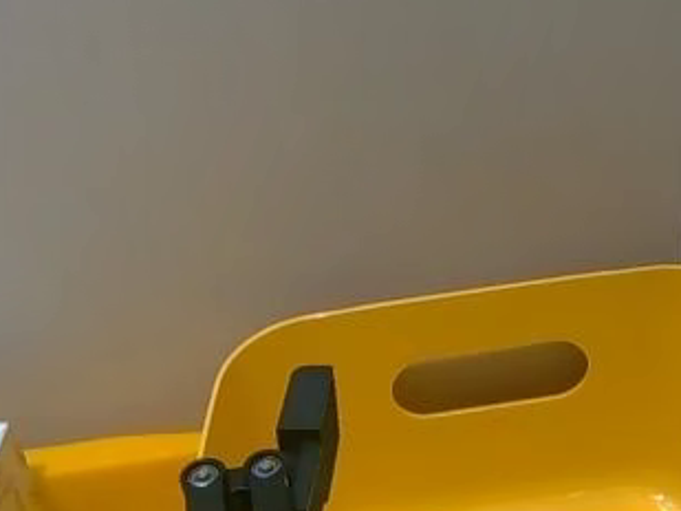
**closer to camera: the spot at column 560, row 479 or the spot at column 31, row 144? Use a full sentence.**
Of the spot at column 560, row 479 and the spot at column 31, row 144, the lower depth value goes to the spot at column 31, row 144.

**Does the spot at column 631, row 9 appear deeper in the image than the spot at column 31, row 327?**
No.

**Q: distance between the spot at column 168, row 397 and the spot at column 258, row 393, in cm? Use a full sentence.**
Measured in 3D, the distance from the spot at column 168, row 397 to the spot at column 258, row 393 is 5.6 cm.

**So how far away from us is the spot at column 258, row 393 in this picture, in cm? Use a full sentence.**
The estimated depth of the spot at column 258, row 393 from the camera is 33.7 cm.

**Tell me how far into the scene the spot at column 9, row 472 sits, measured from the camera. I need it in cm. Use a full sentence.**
Along the camera's viewing axis, the spot at column 9, row 472 is 33.5 cm out.

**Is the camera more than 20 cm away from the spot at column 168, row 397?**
Yes.

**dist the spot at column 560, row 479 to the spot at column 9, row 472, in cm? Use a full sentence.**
The estimated distance from the spot at column 9, row 472 to the spot at column 560, row 479 is 22.2 cm.

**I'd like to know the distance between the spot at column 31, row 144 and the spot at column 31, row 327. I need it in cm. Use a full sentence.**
The Euclidean distance from the spot at column 31, row 144 to the spot at column 31, row 327 measures 8.1 cm.

